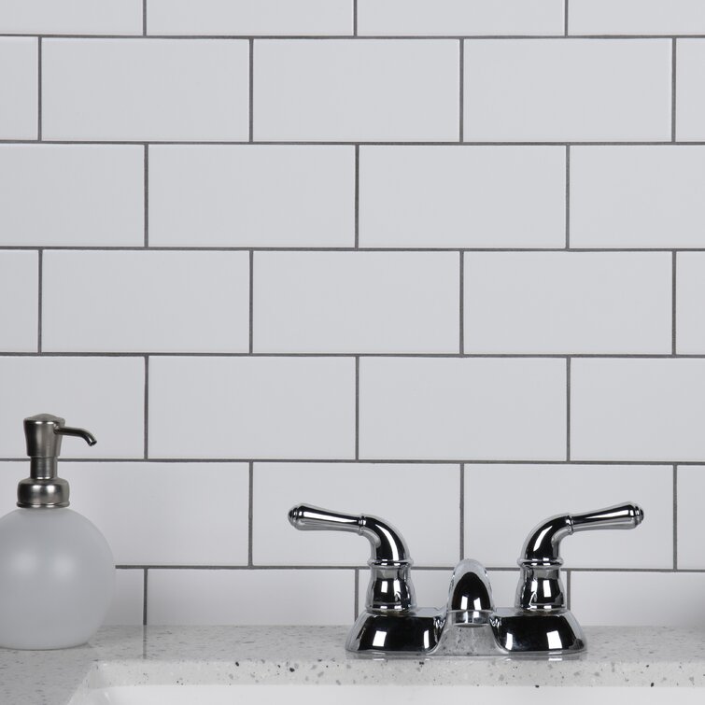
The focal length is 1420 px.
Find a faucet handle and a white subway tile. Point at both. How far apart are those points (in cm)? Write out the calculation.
Faucet handle: pixel (548, 552), depth ≈ 95.3 cm
White subway tile: pixel (353, 500), depth ≈ 103.3 cm
Offset across the image ≈ 13.4 cm
Depth offset = 103.3 - 95.3 = 8.0 cm
Total distance = sqrt(offset across the image^2 + depth offset^2) = sqrt(13.4^2 + 8.0^2) = 15.6 cm
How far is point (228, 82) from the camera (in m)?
1.042
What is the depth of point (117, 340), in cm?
104.0
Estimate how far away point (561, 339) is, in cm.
103.3
